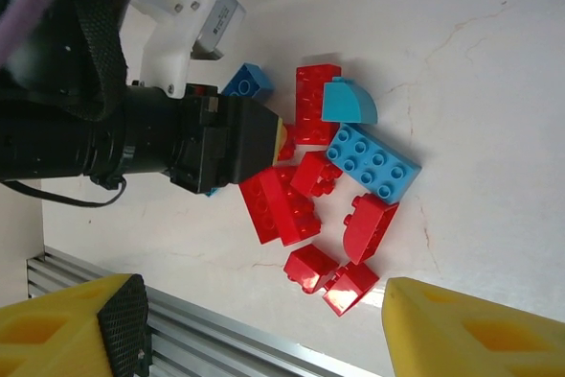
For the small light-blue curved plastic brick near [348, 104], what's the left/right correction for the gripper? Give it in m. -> Roughly 0.062m to the right for the small light-blue curved plastic brick near [348, 104].
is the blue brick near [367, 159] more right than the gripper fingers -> yep
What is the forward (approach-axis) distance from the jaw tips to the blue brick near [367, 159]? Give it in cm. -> 17.8cm ahead.
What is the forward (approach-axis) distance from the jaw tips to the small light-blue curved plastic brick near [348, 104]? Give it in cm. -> About 19.1cm, forward only.
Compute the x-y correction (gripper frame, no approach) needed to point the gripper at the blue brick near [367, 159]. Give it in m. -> Aligning the claw with the blue brick near [367, 159] in gripper coordinates takes 0.077m to the right and 0.053m down.
